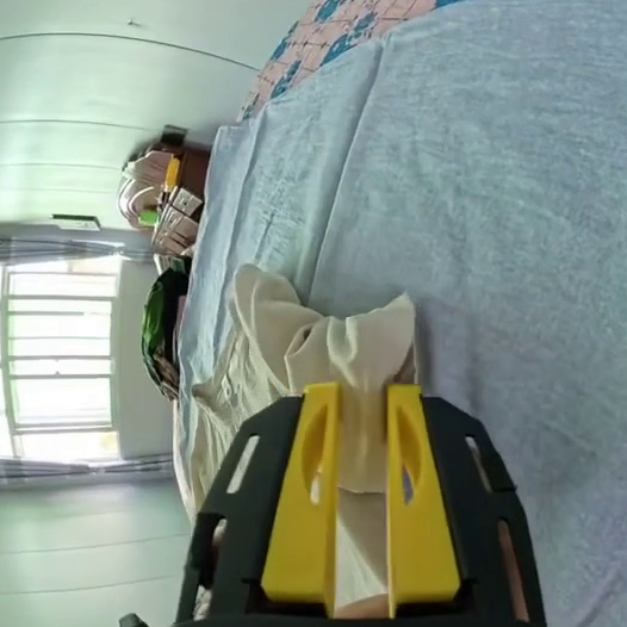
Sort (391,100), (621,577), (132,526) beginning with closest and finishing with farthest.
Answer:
(621,577) < (391,100) < (132,526)

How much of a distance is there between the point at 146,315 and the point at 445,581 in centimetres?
216.6

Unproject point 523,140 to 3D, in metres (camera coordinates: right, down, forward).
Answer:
(0.115, -0.110, 0.162)

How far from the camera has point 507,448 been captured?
14.6cm

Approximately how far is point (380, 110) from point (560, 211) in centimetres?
20.8

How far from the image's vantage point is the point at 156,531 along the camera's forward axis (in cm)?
296.0

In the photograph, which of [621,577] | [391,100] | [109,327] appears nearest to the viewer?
[621,577]

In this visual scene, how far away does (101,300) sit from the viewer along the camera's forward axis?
3.54 metres

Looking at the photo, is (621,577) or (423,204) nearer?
(621,577)

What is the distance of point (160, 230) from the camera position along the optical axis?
8.094 feet

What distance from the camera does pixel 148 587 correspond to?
223.8 centimetres

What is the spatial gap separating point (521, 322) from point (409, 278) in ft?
0.30

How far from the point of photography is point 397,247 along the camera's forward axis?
0.24m

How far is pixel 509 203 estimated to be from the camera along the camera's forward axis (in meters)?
0.17

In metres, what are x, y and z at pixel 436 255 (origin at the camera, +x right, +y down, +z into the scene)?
(0.079, -0.041, 0.211)

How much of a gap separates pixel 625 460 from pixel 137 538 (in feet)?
13.43

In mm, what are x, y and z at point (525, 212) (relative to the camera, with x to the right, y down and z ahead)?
(111, -61, 159)

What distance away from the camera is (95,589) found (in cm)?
203.3

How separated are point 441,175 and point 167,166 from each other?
1.68 meters

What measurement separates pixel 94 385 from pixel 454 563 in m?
4.49

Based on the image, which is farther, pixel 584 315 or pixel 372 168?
pixel 372 168

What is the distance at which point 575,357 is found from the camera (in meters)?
0.12
